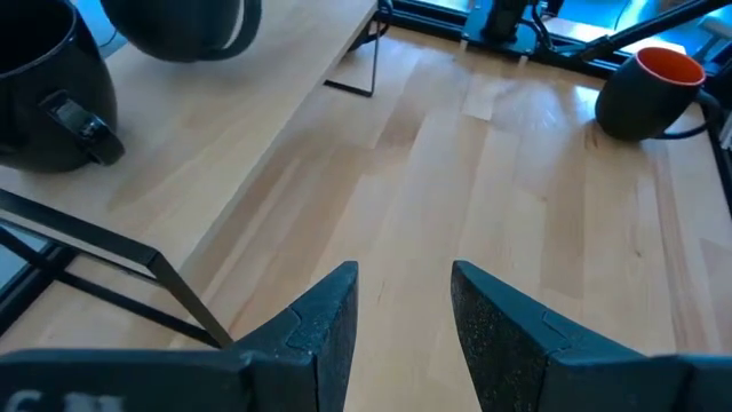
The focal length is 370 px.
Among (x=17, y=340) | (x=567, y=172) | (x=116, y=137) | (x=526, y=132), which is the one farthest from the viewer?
(x=526, y=132)

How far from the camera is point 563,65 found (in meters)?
0.648

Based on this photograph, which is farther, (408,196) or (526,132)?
(526,132)

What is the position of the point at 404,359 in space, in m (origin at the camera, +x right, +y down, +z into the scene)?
(0.034, 0.143, 0.354)

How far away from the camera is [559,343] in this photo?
0.061 metres

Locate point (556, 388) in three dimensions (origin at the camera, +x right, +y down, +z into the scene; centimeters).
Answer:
(2.9, 2.7, 5.6)

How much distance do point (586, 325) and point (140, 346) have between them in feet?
1.460

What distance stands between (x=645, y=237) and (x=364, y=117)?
399 millimetres

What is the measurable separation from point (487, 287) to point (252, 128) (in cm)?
26.9

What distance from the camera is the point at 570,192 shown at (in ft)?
1.597

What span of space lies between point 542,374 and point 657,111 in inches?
22.78

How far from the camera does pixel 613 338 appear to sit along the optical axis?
0.379 meters

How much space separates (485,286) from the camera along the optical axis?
8.6 cm

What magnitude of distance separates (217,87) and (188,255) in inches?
6.74

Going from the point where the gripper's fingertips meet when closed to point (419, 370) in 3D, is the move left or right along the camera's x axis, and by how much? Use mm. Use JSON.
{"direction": "right", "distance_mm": 37}

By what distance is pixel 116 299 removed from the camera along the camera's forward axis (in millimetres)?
368

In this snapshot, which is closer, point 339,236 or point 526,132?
point 339,236

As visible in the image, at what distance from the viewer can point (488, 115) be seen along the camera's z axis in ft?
1.856

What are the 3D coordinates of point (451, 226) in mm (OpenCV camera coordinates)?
(98, 19, 444)

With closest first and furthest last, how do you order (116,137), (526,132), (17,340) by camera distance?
(116,137) → (17,340) → (526,132)

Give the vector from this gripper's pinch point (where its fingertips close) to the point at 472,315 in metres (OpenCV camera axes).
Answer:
(0.015, 0.006, -0.022)

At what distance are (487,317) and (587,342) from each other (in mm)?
22

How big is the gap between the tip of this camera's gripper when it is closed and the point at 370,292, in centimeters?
29.0

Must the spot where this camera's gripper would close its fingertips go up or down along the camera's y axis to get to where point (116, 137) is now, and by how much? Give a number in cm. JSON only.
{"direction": "up", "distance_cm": 6.6}

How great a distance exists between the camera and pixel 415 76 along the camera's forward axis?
23.97 inches

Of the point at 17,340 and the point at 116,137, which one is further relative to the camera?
the point at 17,340

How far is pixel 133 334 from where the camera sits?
350mm
